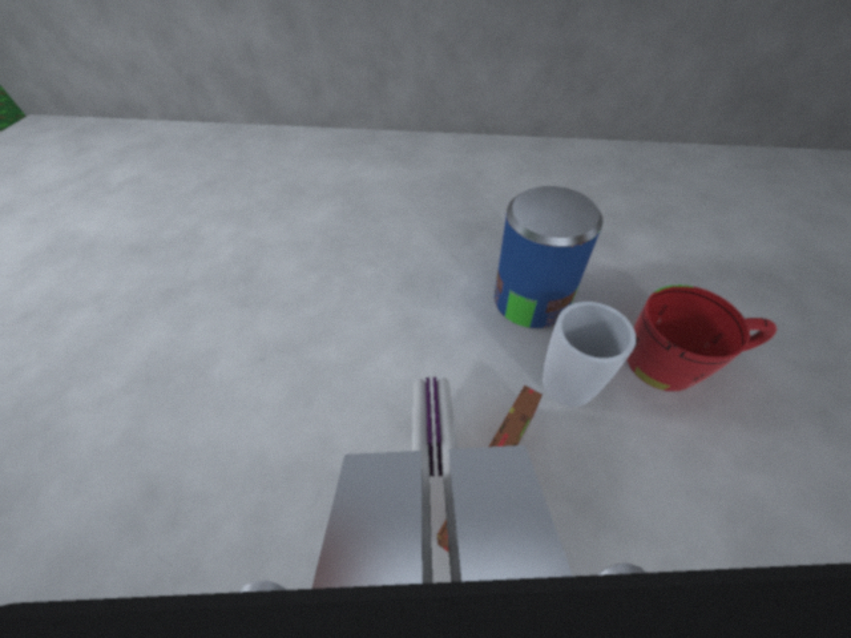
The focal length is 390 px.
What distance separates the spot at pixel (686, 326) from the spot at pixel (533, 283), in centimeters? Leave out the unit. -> 14.4
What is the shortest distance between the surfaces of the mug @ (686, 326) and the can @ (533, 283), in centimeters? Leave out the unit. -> 5.3
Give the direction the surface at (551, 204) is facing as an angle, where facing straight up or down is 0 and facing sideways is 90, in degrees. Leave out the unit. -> 0
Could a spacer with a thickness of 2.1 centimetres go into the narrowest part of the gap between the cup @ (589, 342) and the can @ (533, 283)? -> Yes
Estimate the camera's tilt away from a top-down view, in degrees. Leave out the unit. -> 38
